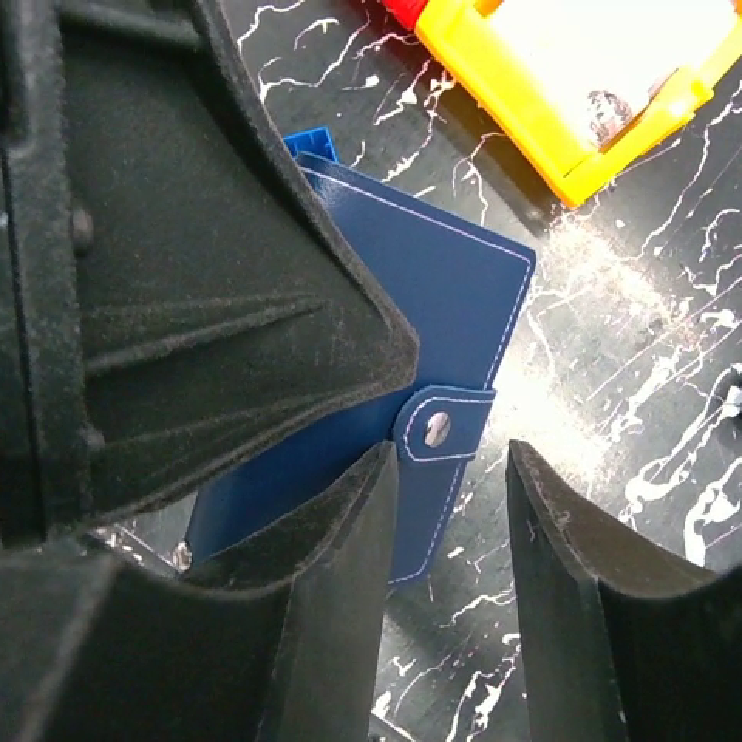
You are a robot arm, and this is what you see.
the depth at the small blue block at [317, 139]?
10.9 inches
Exercise: find the lateral displacement from the fingertips to the small blue block at [317, 139].
2.5 inches to the left
